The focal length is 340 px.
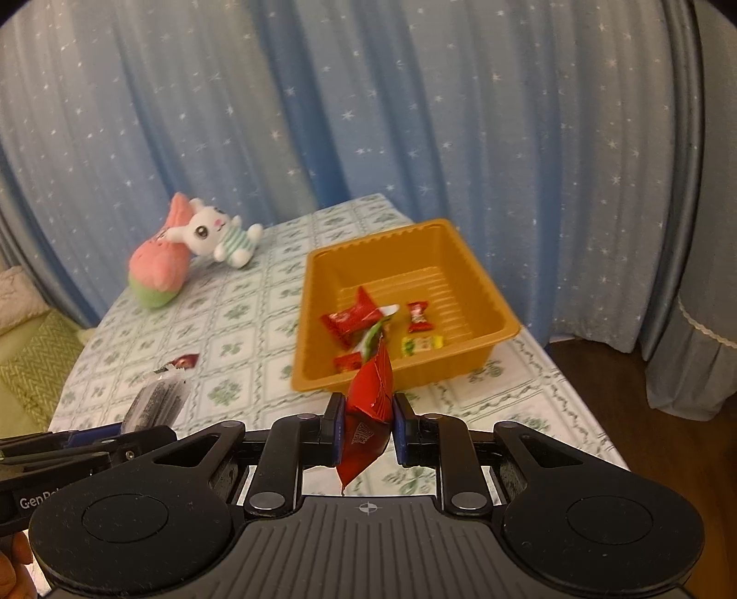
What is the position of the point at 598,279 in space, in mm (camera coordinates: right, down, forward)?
(819, -138, 1024)

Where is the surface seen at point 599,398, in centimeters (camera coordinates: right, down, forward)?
(84.3, 28.8, 102.3)

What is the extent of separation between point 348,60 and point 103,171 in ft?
2.73

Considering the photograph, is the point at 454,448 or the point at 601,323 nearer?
the point at 454,448

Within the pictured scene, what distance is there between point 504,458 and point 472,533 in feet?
0.11

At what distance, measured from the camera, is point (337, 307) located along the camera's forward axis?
19.24 inches

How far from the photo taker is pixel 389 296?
1.568 feet

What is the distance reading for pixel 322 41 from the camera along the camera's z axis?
24.53 inches

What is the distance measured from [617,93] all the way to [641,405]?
1044mm

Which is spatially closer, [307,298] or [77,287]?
[307,298]

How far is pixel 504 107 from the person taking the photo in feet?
2.20

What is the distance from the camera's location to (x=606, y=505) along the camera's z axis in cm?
4.7

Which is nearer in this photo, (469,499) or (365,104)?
(469,499)

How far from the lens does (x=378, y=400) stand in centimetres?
12.3

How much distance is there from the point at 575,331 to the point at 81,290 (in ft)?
6.90

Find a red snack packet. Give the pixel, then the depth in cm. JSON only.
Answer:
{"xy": [369, 415], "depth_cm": 11.9}

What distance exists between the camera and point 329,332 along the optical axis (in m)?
0.41

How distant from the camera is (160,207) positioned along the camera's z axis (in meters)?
0.91
